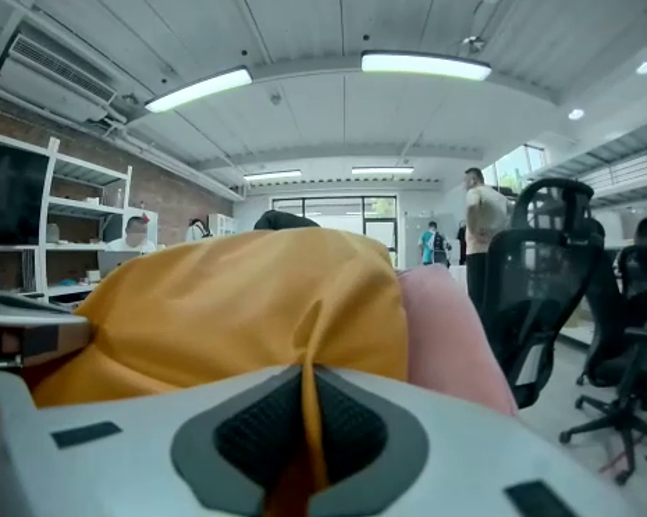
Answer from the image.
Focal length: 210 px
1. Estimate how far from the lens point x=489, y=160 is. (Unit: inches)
About 131.1 inches
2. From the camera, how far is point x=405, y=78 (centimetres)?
About 186.1 centimetres
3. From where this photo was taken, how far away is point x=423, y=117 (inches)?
About 101.5 inches
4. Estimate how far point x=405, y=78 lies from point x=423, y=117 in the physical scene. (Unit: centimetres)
About 89.3 centimetres
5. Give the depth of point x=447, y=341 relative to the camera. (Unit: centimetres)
About 25.3 centimetres
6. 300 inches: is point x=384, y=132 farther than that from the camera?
No
